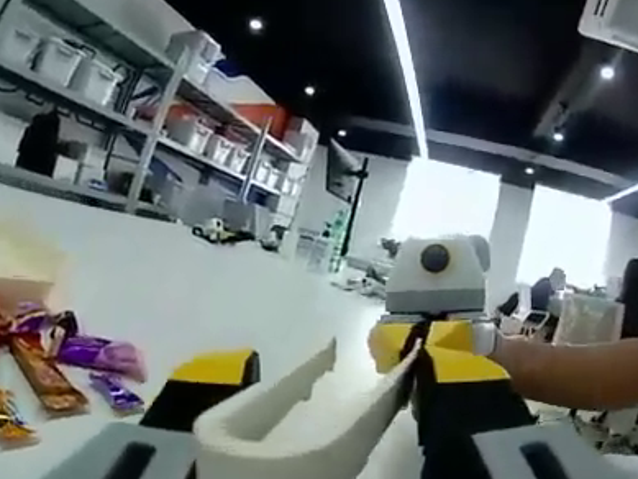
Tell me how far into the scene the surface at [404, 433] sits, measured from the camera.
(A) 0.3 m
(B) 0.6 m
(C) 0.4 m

A

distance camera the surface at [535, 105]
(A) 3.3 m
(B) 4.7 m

A

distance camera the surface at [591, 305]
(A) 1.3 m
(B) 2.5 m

A

